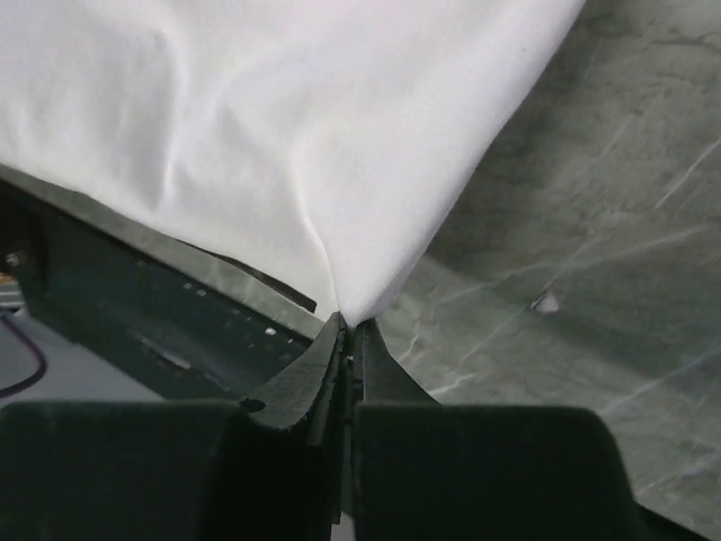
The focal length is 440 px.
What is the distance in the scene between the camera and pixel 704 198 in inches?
5.09

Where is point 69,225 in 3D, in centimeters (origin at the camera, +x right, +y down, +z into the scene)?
(-20.8, -2.9, 30.3)

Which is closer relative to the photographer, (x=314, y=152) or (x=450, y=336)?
(x=314, y=152)

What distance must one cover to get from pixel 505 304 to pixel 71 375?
401 millimetres

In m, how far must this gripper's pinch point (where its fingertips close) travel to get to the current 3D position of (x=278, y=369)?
0.123

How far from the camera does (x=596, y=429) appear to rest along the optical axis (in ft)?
0.107

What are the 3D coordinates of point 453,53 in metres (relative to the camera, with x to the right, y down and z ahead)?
(0.025, -0.064, 0.131)

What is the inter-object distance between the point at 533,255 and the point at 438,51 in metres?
0.077

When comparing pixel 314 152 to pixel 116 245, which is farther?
pixel 116 245

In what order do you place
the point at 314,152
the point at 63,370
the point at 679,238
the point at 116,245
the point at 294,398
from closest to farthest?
the point at 294,398 → the point at 679,238 → the point at 314,152 → the point at 116,245 → the point at 63,370

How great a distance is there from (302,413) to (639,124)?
0.127 metres

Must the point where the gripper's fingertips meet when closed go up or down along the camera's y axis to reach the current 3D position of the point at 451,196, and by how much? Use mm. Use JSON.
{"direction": "up", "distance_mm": 41}

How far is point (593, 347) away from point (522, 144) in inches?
3.14

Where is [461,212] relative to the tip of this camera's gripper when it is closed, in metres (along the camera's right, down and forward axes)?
(0.040, -0.039, 0.018)

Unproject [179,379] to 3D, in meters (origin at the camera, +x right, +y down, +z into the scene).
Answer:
(-0.134, 0.078, 0.310)

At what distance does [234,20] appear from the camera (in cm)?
16.1

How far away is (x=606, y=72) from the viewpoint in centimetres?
12.8

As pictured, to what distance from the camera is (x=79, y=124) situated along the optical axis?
8.15 inches

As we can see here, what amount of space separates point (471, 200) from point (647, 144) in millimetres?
57

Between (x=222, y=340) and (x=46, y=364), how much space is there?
250 millimetres

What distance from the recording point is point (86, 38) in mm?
196

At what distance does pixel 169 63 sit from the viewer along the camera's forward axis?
0.594ft

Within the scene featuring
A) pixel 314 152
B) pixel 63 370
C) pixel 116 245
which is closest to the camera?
pixel 314 152

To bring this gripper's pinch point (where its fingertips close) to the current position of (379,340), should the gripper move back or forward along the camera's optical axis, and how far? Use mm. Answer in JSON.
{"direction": "back", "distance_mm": 35}

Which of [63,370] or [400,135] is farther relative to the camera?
[63,370]

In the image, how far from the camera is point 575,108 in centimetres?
13.5

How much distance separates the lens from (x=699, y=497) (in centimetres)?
16.9
